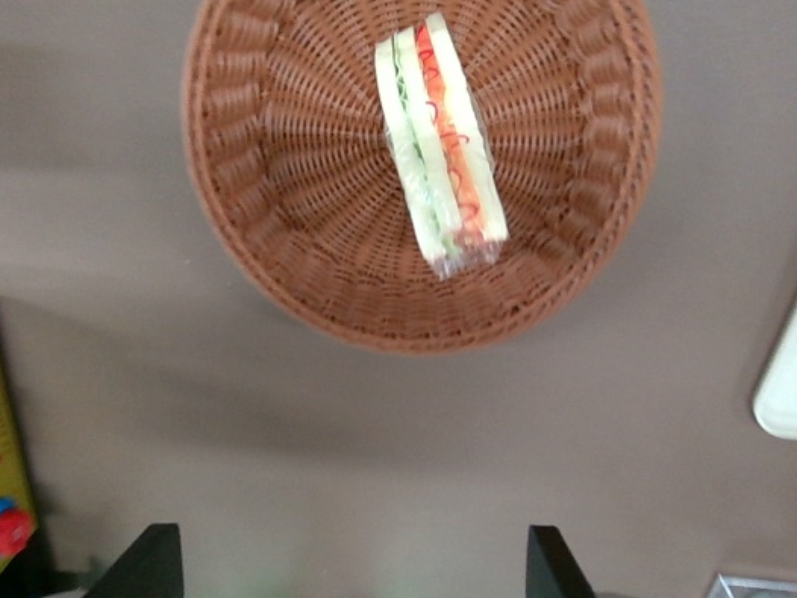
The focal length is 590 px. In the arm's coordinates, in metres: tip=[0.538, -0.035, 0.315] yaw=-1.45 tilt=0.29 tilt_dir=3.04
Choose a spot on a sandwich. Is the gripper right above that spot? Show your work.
Sandwich: at (437, 141)
Going straight down, the gripper lands at: (410, 237)
Gap right in the image ~ 0.018 m
Gap up in the image ~ 0.077 m
Image right, in the arm's axes = (cos(yaw), sin(yaw)) = (cos(-1.45), sin(-1.45)) = (0.121, -0.993)
Image up, in the arm's axes = (-sin(yaw), cos(yaw)) = (0.993, 0.121)
Move = gap right * image right + gap up * image up = 0.018 * (0.121, -0.993) + 0.077 * (0.993, 0.121) = (0.079, -0.009) m
New position = tip + move = (0.538, -0.035) + (0.079, -0.009) = (0.617, -0.044) m
Length of the move = sqrt(0.079**2 + (-0.009)**2) = 0.080 m
Lined up (within 0.02 m)? 0.080 >= 0.02, so no
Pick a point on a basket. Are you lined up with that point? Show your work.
Basket: at (278, 173)
Going straight down, the gripper lands at: (410, 237)
Gap right in the image ~ -0.095 m
Gap up in the image ~ 0.047 m
Image right, in the arm's axes = (cos(yaw), sin(yaw)) = (cos(-1.45), sin(-1.45)) = (0.121, -0.993)
Image up, in the arm's axes = (-sin(yaw), cos(yaw)) = (0.993, 0.121)
Move = gap right * image right + gap up * image up = -0.095 * (0.121, -0.993) + 0.047 * (0.993, 0.121) = (0.035, 0.100) m
New position = tip + move = (0.538, -0.035) + (0.035, 0.100) = (0.573, 0.065) m
Length of the move = sqrt(0.035**2 + 0.100**2) = 0.106 m
Lined up (within 0.02 m)? 0.106 >= 0.02, so no
